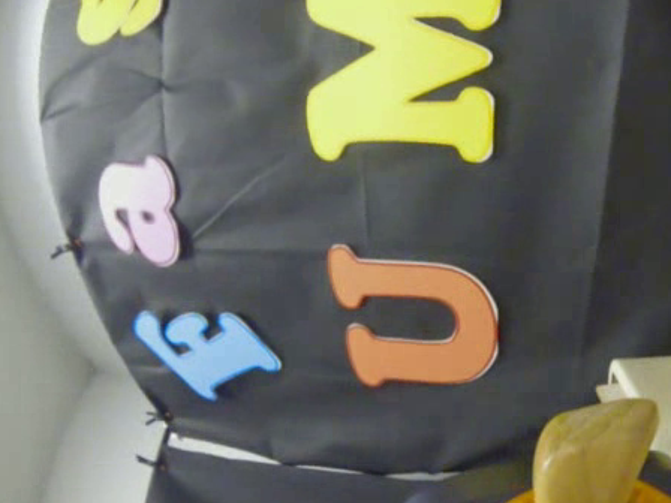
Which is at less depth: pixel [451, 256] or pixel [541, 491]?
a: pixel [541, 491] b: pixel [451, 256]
a
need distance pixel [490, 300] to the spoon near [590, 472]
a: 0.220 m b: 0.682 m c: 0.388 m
b
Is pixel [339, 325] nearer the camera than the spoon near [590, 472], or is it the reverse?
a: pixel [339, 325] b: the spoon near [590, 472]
b
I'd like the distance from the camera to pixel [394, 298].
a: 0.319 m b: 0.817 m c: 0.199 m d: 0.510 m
b
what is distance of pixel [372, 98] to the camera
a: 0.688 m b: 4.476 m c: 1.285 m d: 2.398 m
a
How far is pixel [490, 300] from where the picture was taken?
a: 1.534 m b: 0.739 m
b
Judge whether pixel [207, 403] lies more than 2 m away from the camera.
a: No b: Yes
a
